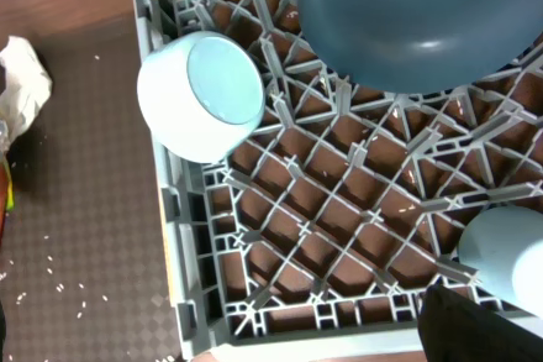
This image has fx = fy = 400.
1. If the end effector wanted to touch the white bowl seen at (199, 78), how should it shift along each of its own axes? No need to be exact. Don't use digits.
left by two centimetres, up by one centimetre, forward by twenty-six centimetres
